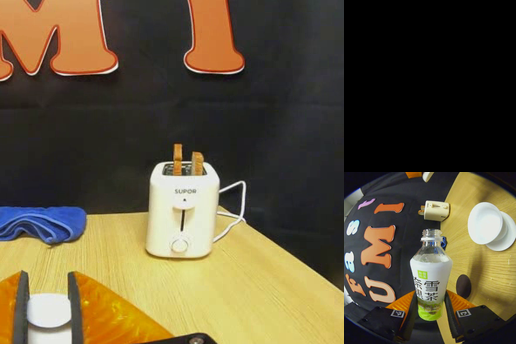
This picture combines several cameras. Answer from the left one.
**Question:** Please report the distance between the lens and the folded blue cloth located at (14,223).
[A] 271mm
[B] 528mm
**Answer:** B

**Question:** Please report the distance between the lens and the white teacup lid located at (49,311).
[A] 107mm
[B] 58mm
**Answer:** A

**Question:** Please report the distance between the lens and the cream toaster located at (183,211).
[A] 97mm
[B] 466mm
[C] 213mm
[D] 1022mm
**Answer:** B

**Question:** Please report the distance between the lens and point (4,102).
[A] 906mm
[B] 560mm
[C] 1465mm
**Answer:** B

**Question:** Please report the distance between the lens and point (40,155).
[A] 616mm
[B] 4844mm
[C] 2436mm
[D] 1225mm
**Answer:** A

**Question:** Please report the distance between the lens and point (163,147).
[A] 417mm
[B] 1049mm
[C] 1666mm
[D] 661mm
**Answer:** D

